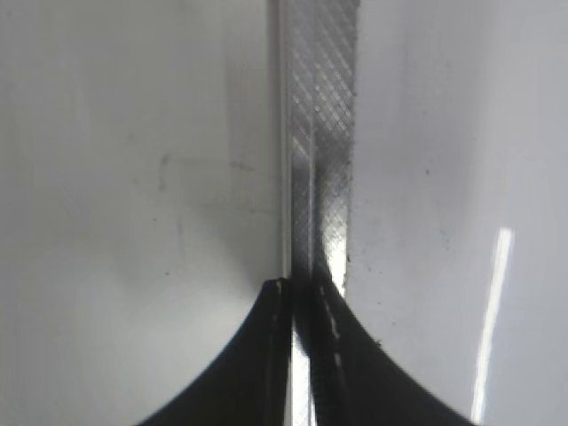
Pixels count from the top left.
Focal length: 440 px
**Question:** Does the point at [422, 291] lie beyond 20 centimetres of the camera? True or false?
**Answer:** False

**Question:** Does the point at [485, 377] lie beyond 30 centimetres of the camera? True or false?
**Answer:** False

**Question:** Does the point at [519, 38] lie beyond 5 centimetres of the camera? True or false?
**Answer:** True

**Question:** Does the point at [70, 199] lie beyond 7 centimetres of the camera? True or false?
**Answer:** True

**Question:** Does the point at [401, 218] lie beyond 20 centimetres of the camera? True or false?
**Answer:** False

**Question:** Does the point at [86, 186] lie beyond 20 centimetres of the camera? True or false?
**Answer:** False

